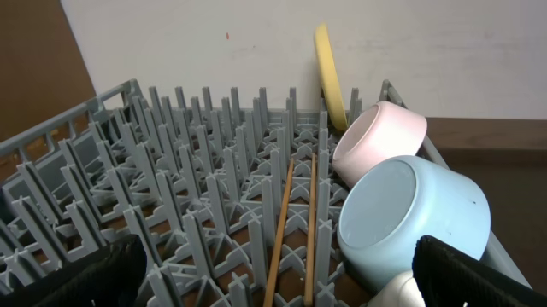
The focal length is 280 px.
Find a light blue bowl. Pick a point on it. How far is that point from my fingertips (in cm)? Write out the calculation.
Where the fingertips would meet: at (272, 252), depth ~ 9.5 cm
Light blue bowl: at (413, 199), depth ~ 19.0 cm
Ahead = object depth - fingertip depth = 19.0 - 9.5 = 9.5 cm
Right of the fingertips ~ 9.5 cm
Down from the fingertips ~ -0.2 cm
Distance = sqrt(ahead**2 + right**2 + down**2) = sqrt(9.5**2 + 9.5**2 + (-0.2)**2) = 13.4 cm
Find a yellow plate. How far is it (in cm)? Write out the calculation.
Location: (329, 78)
Edges: (318, 27), (340, 130)
Size in pixels = sqrt((340 - 318)**2 + (130 - 27)**2) = 105 px
Real size ~ 16.0 cm
Depth = focal length * real size / size in pixels = 280 * 16.0 / 105 = 42.7 cm
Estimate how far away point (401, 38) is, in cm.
51.6
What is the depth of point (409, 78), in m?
0.547
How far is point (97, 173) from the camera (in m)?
0.417
